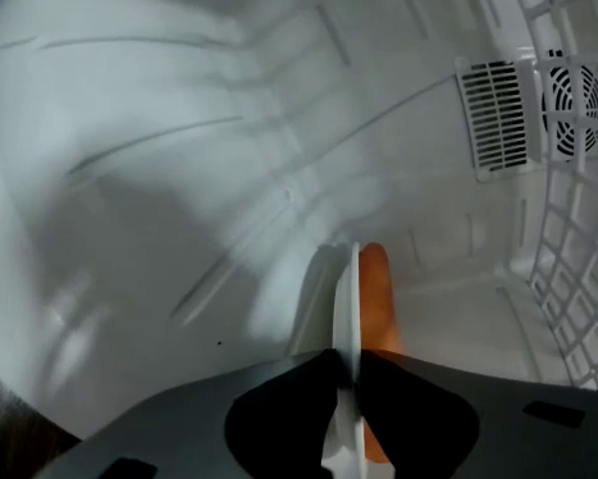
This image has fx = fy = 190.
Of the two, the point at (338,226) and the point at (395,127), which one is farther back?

The point at (338,226).

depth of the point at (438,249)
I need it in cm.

15.5 cm.

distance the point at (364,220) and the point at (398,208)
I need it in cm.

3.4 cm.

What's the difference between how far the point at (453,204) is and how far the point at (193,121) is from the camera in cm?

3.5 cm.

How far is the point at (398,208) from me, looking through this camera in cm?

15.3 cm.

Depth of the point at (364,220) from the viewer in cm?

17.0 cm.

